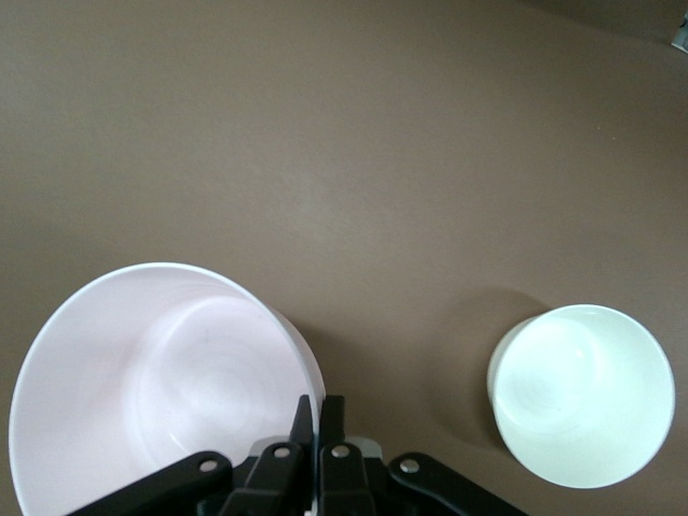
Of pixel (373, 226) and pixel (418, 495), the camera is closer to pixel (418, 495).
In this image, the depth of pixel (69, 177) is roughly 305 mm.
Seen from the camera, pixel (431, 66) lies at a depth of 314 mm.
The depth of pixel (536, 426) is 301 mm.
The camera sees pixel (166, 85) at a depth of 309 mm.
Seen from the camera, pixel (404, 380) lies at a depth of 308 mm.
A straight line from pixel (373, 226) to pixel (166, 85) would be 187 mm long.
